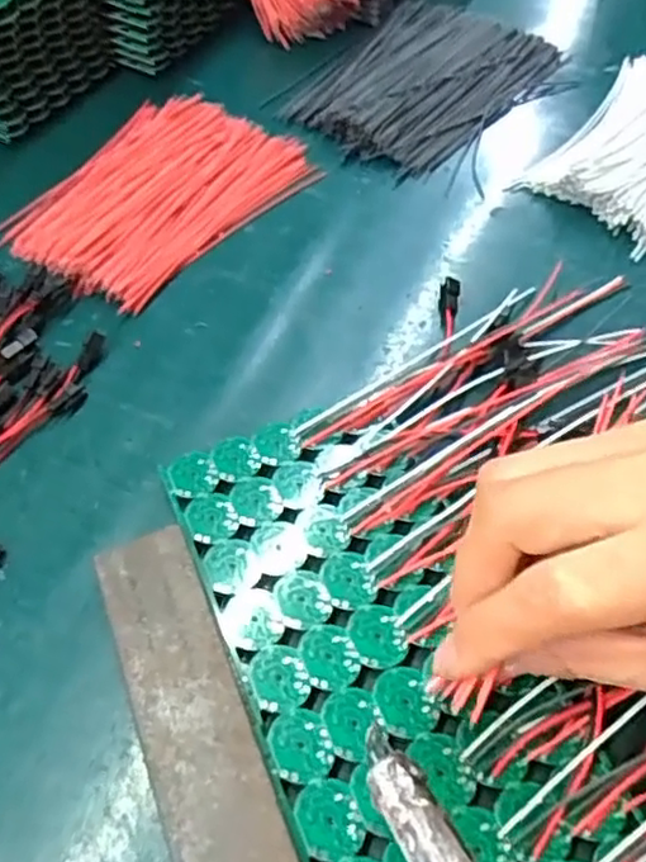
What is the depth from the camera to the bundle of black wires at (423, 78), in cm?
47.4
